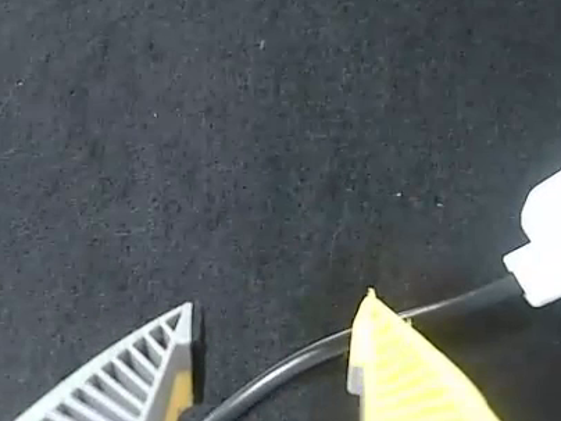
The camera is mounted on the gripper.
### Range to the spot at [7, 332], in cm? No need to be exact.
14 centimetres

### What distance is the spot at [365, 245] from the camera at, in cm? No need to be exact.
12 centimetres

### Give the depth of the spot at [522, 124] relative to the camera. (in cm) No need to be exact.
12 centimetres

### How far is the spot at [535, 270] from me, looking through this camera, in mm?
99 millimetres

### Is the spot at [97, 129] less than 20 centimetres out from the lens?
yes

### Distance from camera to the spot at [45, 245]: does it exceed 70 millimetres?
yes

